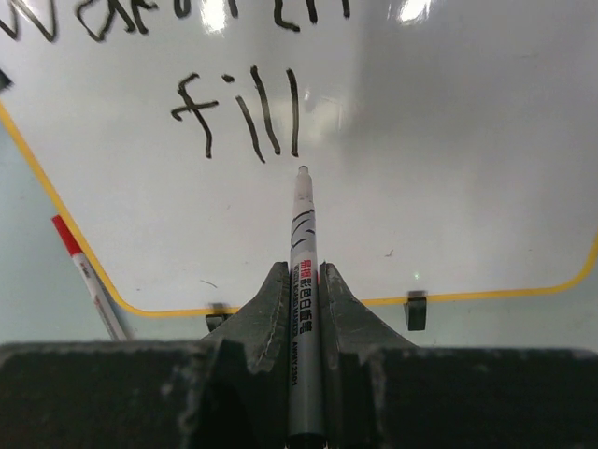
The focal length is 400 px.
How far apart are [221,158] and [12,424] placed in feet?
0.710

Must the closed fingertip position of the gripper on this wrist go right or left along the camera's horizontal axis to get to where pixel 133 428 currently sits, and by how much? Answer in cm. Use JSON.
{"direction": "left", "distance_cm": 1.6}

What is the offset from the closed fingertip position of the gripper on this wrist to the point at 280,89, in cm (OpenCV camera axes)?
(-1.3, -8.9, 6.2)

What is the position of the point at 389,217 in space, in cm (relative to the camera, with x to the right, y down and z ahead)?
(5.8, -0.4, 25.7)

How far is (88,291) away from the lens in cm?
36.1

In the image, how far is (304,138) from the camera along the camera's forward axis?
22.8 centimetres

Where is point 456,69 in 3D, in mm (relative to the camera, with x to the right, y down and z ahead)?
(79, -78, 199)

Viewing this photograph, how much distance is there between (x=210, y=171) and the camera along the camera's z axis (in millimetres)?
245

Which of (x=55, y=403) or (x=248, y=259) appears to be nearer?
(x=55, y=403)

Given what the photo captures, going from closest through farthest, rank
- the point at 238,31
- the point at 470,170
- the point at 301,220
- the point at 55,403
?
the point at 55,403
the point at 301,220
the point at 238,31
the point at 470,170

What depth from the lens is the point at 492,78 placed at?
20.1 cm

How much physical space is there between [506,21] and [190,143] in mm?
175

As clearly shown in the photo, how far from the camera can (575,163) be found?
22.5 centimetres

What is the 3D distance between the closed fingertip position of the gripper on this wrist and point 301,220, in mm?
25

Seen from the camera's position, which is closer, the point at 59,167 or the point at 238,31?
the point at 238,31

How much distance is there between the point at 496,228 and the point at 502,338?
0.104m

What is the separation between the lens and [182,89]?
0.216 meters

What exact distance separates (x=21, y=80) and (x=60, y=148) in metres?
0.040

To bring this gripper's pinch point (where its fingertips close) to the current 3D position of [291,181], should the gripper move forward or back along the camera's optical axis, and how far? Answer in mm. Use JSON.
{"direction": "forward", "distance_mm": 96}

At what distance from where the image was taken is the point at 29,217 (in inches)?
15.00

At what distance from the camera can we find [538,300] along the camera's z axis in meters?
0.306

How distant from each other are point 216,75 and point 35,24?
90 millimetres

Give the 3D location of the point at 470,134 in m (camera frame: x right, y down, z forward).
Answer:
(0.095, -0.050, 0.219)

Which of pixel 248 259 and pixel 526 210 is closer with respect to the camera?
pixel 526 210

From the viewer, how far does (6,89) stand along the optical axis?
8.69 inches

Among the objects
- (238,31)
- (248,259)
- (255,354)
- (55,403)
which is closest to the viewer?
(55,403)

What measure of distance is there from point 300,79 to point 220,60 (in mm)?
42
